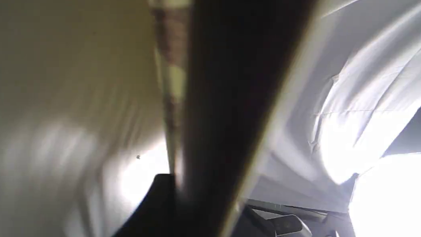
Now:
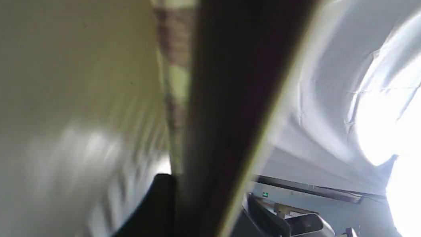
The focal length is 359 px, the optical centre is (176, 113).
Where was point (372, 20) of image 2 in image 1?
[331, 47]
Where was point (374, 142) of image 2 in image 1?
[336, 161]
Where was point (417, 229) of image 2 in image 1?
out of view
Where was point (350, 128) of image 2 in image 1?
[314, 148]
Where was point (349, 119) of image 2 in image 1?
[313, 139]
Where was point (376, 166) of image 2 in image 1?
[339, 184]
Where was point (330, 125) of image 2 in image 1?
[295, 145]
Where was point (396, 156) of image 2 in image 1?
[356, 174]
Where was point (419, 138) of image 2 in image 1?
[377, 158]
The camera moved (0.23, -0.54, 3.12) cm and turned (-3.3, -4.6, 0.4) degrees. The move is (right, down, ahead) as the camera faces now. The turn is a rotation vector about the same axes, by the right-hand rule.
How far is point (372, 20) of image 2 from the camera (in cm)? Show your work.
Match in image 1: (331, 47)
Lens distortion: small
With the camera's turn undone = (331, 47) rotated by (3.3, 4.6, -0.4) degrees = (368, 21)
Disparity in x = 368 - 372 = -4 px, too small to triangulate
Estimated depth: about 146.2 cm
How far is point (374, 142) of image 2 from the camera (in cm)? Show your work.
Match in image 1: (336, 161)
Lens distortion: small
With the camera's turn undone = (336, 161) rotated by (3.3, 4.6, -0.4) degrees = (371, 140)
Disparity in x = 371 - 374 = -3 px, too small to triangulate
Estimated depth: about 230.4 cm
